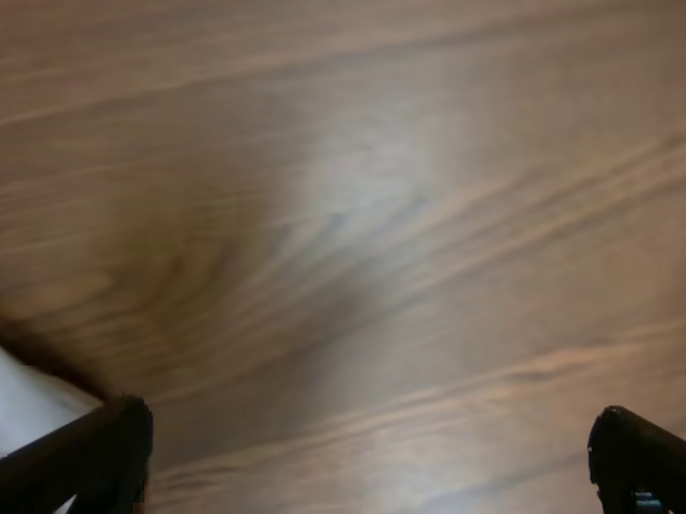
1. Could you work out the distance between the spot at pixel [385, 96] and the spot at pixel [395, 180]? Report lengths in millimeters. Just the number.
50
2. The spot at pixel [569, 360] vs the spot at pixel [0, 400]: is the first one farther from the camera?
yes
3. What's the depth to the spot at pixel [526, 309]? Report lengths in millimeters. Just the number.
291
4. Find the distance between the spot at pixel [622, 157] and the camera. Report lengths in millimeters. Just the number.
287
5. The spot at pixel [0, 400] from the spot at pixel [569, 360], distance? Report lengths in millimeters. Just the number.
318
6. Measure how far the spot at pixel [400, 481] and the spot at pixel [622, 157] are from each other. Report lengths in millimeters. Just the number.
254
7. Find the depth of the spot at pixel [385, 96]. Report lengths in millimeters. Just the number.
273
